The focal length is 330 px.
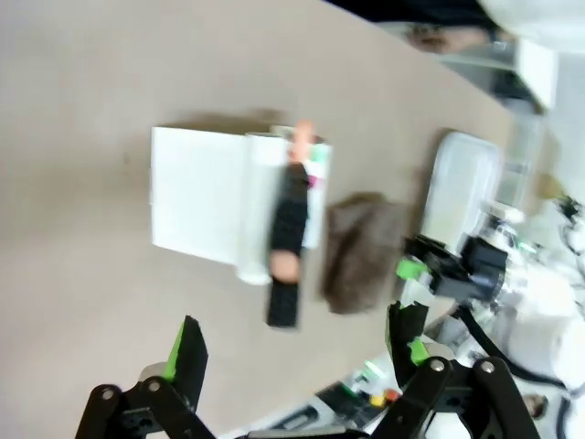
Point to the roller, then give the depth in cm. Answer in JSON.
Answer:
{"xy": [288, 230], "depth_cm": 17.9}

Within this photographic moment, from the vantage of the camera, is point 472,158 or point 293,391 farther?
point 472,158

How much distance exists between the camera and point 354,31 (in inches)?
12.61

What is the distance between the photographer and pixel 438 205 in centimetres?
59.4

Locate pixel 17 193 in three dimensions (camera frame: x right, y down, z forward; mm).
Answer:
(-211, -32, 182)

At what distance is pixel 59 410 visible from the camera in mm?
251

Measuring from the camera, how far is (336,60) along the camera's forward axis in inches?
12.72

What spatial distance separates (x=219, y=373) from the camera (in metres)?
0.387

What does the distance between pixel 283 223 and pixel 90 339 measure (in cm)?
23.2

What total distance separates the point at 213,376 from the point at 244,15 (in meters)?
0.402

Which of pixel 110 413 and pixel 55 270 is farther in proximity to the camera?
pixel 55 270

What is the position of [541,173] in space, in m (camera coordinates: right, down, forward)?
(1.676, -0.433, 1.822)

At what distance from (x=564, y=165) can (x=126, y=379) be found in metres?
4.063

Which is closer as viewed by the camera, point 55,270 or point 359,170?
point 55,270

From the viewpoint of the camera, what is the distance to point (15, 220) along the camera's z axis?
0.611 ft

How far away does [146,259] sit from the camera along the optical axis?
0.902ft

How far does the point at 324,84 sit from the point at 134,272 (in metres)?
0.267

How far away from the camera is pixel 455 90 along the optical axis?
1.641 ft
